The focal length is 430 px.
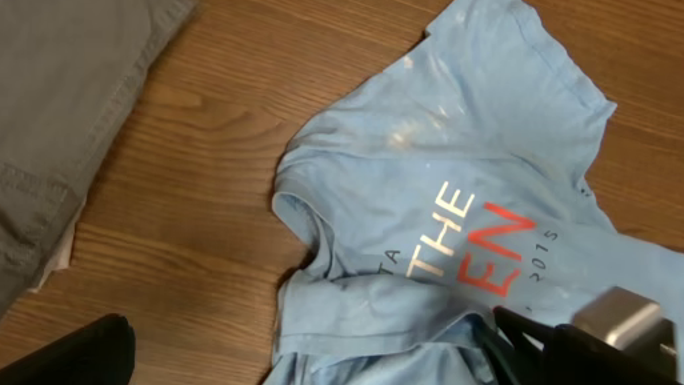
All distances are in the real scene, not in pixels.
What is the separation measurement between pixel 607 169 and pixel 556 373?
0.40 meters

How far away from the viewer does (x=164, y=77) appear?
0.34m

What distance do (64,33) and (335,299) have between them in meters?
0.27

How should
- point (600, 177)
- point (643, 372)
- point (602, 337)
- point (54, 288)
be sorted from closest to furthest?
point (643, 372) < point (602, 337) < point (54, 288) < point (600, 177)

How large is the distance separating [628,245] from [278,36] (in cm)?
38.8

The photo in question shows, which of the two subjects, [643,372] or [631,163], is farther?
[631,163]

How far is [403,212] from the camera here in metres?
0.38

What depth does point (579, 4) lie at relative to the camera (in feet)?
1.35

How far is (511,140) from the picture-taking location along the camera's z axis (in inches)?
15.70

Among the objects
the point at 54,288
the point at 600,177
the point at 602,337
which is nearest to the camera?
the point at 602,337

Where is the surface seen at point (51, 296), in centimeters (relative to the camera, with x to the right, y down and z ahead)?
(-22.1, 7.9, 32.7)

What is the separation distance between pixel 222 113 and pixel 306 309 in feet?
0.56

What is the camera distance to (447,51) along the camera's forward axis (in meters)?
0.38

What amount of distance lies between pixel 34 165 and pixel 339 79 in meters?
0.23

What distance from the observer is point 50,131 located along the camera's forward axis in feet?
0.86

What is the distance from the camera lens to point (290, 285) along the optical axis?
350mm

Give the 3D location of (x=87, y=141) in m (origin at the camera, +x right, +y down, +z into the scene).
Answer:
(-0.159, -0.032, 0.268)

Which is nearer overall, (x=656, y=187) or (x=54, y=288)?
(x=54, y=288)

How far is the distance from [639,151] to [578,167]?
77 mm

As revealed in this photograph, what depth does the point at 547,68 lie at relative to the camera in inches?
15.93

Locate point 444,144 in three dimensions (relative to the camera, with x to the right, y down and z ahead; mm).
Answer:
(92, -43, 386)

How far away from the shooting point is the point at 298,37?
14.21 inches

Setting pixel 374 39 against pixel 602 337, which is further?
pixel 374 39
